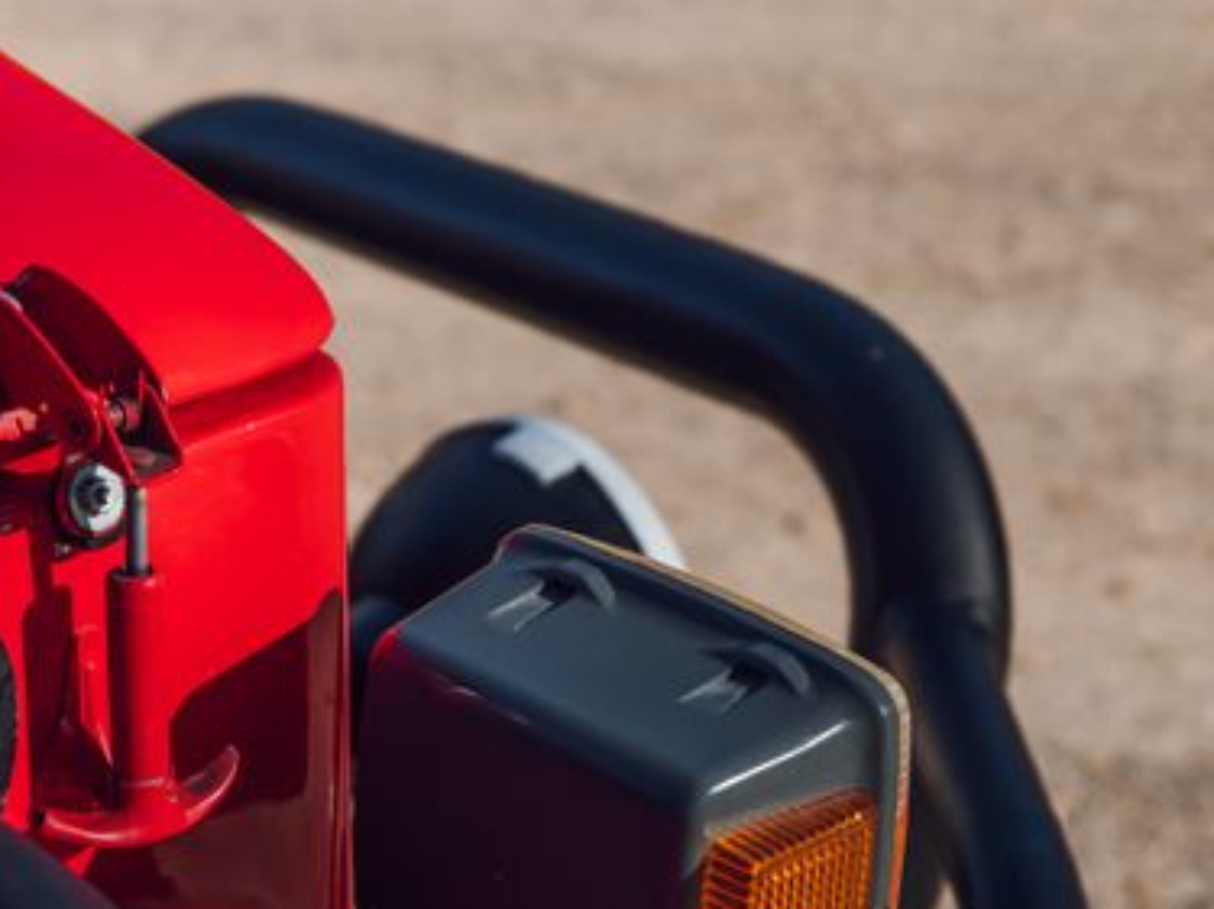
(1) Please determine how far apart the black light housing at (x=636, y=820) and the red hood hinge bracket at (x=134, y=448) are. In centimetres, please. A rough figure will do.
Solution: approximately 16 cm
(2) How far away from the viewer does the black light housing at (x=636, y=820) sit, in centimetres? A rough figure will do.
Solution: approximately 85 cm
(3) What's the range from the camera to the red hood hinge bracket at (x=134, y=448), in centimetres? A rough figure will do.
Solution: approximately 93 cm
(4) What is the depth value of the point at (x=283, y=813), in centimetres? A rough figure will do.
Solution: approximately 102 cm
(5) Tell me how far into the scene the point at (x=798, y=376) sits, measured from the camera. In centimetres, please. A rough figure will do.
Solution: approximately 122 cm
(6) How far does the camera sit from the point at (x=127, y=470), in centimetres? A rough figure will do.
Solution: approximately 91 cm
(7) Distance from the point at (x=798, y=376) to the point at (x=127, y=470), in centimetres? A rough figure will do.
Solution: approximately 37 cm
